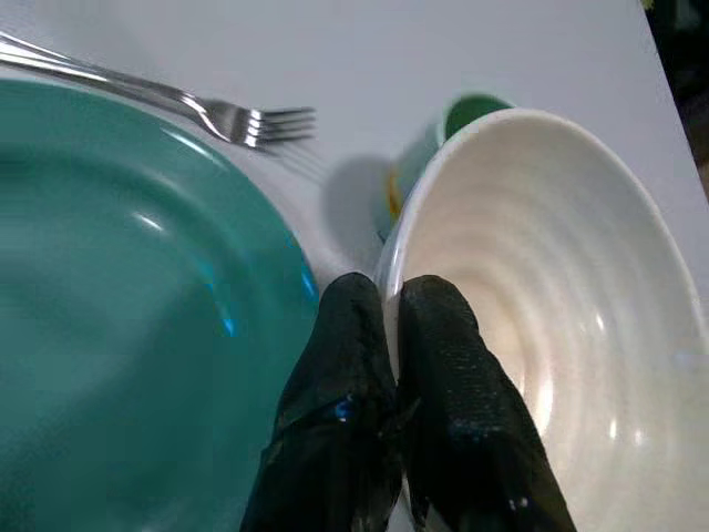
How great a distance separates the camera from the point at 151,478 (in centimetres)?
16.8

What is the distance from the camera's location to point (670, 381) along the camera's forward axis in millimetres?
165

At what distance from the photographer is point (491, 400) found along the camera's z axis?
6.1cm

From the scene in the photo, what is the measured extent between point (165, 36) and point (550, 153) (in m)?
0.216

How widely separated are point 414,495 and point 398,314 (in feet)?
0.104

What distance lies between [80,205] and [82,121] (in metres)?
0.034

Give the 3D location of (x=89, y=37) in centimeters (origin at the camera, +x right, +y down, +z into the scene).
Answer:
(-13.5, -11.4, 22.6)

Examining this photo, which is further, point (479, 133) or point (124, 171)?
point (124, 171)

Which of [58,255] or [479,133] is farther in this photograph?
[58,255]

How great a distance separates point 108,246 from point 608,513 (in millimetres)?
215

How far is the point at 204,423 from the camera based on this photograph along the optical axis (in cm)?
18.1

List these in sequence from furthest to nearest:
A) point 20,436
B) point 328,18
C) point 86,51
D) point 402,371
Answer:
point 328,18, point 86,51, point 20,436, point 402,371

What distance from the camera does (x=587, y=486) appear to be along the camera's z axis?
16.0 centimetres

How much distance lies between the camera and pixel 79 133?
18.2cm

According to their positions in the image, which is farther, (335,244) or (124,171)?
(335,244)

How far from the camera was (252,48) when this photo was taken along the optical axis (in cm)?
27.0

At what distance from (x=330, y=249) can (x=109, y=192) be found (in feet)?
0.358

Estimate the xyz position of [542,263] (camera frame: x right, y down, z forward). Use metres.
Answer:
(0.073, 0.001, 0.175)

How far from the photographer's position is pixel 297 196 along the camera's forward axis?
0.247 m

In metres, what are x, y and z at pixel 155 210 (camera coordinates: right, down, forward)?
(-0.087, -0.023, 0.195)

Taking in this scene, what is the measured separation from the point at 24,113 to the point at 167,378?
11.9cm

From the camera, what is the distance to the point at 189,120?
0.758 feet

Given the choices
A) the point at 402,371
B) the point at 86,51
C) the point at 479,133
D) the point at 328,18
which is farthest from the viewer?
the point at 328,18
